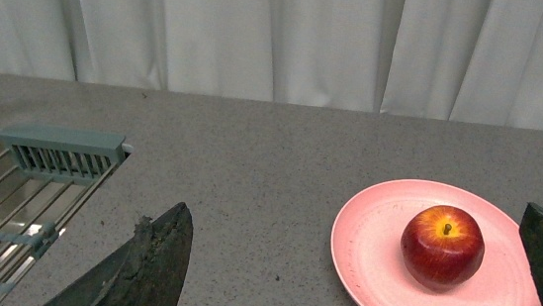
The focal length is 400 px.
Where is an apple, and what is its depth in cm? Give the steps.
Location: (442, 247)
Opposite edges: (406, 265), (479, 228)
Size in pixels = √((479 − 406)² + (265 − 228)²) = 82 px
Actual size ≈ 8.1 cm
Distance = focal length × actual size ÷ size in pixels = 400 × 8.1 ÷ 82 = 39.5 cm
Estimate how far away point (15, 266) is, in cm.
44.6
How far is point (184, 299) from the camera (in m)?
0.395
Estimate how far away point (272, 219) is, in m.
0.495
